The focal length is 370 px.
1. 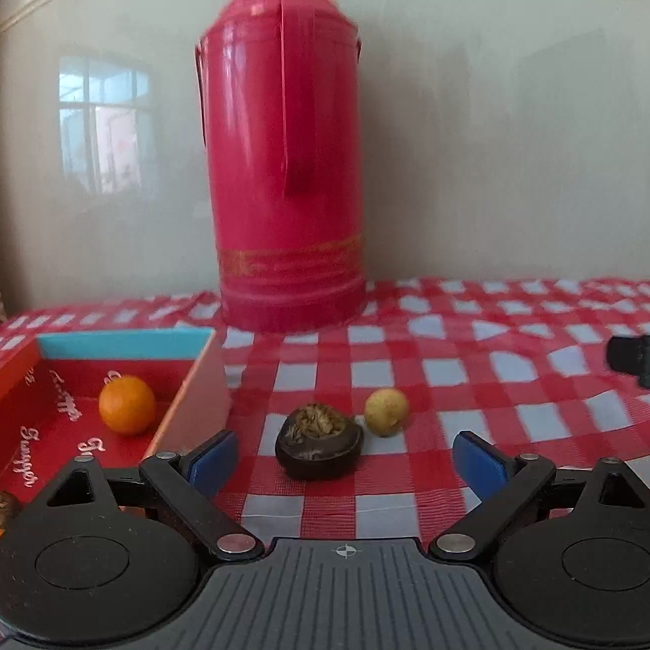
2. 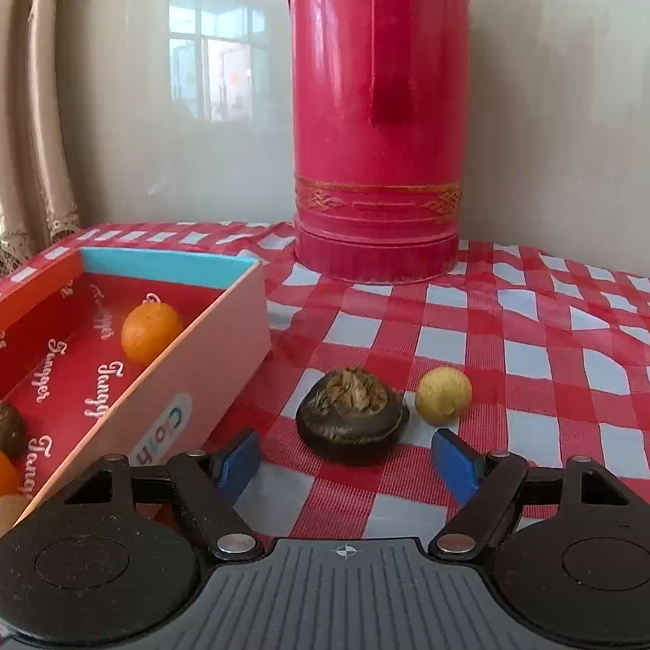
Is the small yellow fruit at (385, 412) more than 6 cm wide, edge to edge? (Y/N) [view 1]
N

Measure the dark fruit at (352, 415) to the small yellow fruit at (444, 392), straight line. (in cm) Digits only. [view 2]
4.4

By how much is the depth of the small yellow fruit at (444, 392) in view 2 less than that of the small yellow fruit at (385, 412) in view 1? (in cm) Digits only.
4.6

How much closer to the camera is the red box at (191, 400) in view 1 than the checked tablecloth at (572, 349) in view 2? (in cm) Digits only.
4.2

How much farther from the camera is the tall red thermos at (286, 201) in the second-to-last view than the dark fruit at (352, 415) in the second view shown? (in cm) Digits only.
12.9

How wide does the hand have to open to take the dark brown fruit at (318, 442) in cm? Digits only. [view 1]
4.3

